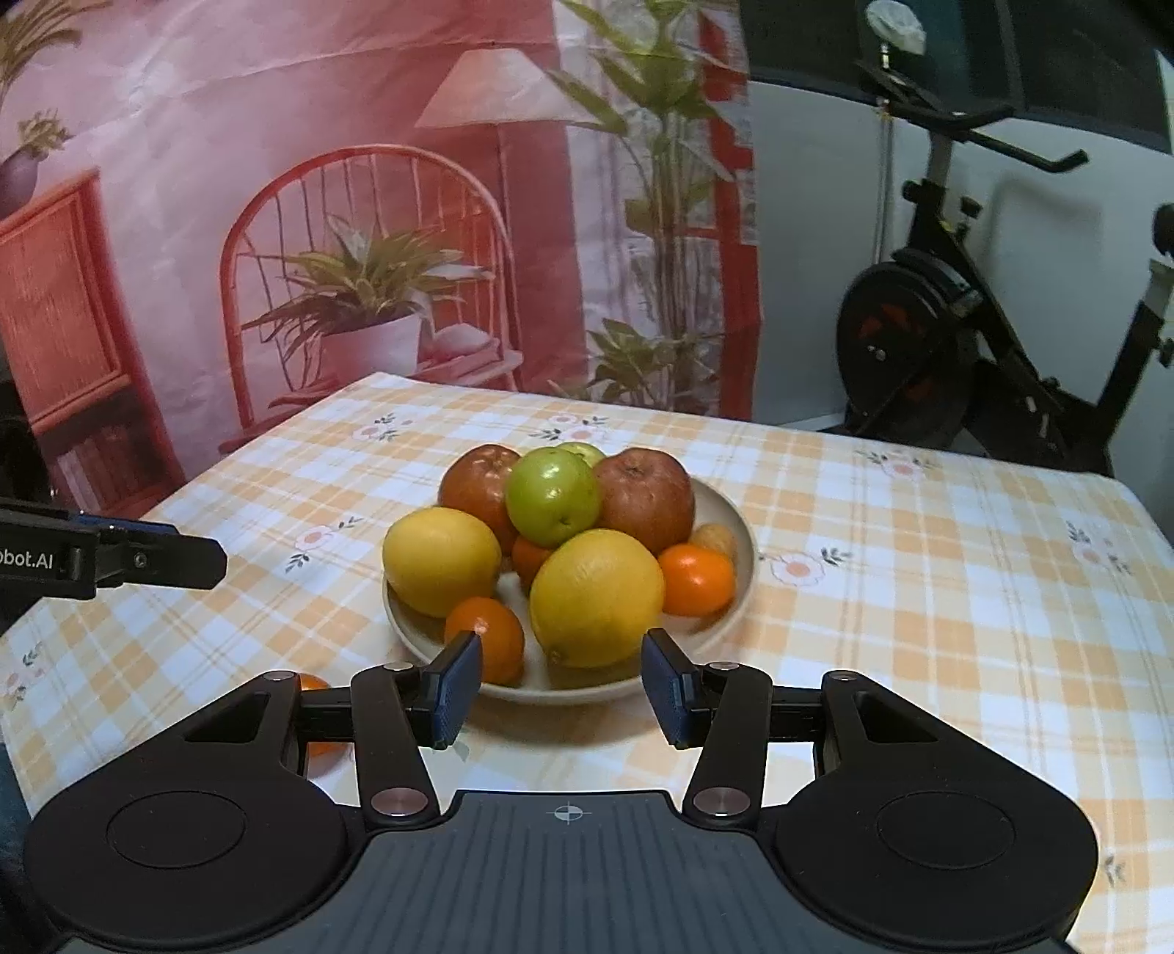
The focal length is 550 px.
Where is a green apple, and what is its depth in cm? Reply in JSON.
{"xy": [552, 492], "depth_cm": 24.9}
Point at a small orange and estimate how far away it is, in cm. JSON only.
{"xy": [486, 617], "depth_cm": 23.5}
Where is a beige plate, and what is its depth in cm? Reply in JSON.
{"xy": [564, 693], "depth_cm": 20.5}
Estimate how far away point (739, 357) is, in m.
1.00
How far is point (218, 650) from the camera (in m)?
0.28
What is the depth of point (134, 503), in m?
0.60
